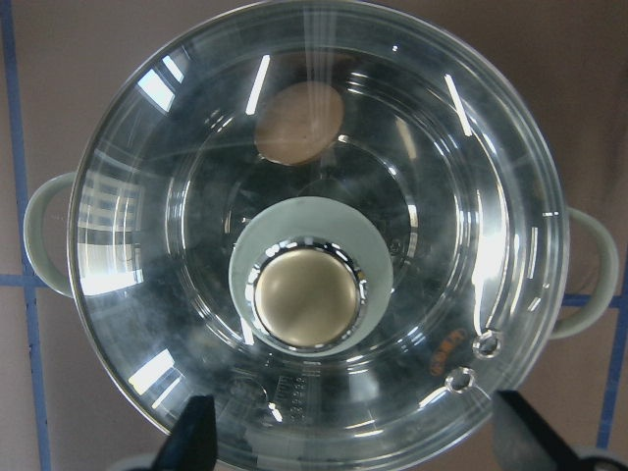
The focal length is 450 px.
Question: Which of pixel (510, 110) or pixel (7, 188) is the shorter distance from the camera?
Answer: Should be pixel (510, 110).

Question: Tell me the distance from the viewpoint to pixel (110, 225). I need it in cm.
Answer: It's 22.9 cm away.

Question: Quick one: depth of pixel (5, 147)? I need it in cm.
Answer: Around 35.0 cm.

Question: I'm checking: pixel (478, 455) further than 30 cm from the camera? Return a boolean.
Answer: true

